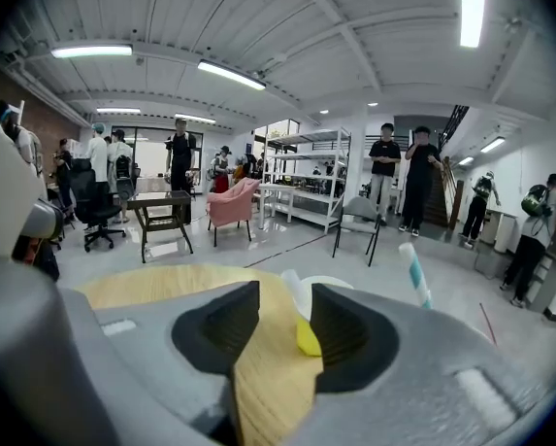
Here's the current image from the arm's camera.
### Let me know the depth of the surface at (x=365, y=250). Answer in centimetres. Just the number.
203.9

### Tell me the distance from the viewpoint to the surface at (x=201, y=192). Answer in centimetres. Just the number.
551.6

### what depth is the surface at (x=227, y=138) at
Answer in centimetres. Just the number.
539.9

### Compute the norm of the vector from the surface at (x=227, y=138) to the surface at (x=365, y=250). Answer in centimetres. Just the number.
620.2

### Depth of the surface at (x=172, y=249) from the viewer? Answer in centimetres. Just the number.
163.3

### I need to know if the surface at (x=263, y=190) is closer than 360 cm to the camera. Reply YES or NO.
YES

